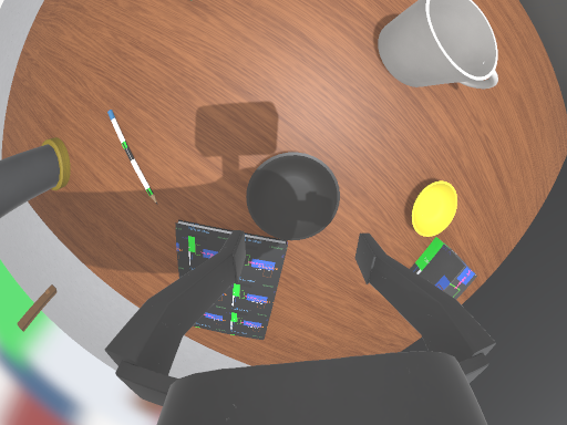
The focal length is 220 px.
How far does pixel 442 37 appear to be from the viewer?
14.7 cm

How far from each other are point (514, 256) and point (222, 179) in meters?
0.643

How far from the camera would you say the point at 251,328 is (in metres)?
0.341

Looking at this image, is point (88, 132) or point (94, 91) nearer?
point (94, 91)

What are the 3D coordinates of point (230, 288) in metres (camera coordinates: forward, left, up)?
(0.303, 0.076, -0.110)

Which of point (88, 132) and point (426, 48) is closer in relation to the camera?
point (426, 48)

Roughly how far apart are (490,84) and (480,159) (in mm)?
138

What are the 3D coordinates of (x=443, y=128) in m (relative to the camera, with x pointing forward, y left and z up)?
(0.217, -0.204, 0.107)

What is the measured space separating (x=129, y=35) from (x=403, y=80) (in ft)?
1.115

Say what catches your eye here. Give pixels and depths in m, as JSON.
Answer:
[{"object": "mug", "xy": [424, 53], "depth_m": 0.121}, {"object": "box", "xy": [444, 269], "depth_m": 0.238}, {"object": "bowl", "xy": [292, 196], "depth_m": 0.253}, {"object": "book", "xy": [254, 283], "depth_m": 0.298}, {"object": "pencil", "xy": [131, 155], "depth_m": 0.229}]

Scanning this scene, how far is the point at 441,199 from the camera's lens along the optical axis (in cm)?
25.1

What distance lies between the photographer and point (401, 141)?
22.7 cm

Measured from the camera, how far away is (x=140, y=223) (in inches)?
10.76

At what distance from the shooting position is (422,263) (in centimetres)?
28.2

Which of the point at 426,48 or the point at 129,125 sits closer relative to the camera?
the point at 426,48

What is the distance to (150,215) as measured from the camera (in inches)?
10.56

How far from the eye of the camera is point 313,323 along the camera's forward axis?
0.350 meters

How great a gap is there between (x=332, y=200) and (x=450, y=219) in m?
0.179
